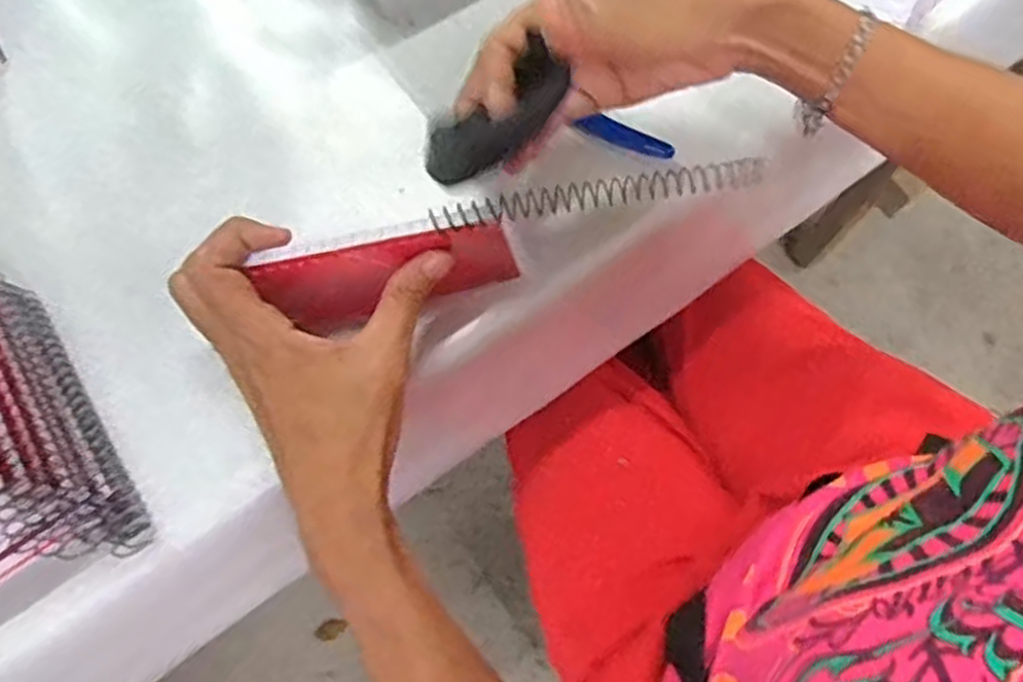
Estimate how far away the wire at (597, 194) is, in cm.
35.9
